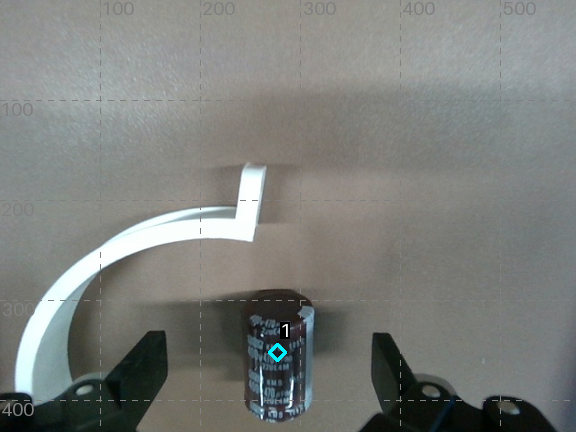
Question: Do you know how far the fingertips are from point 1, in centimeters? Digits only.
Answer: 3.6

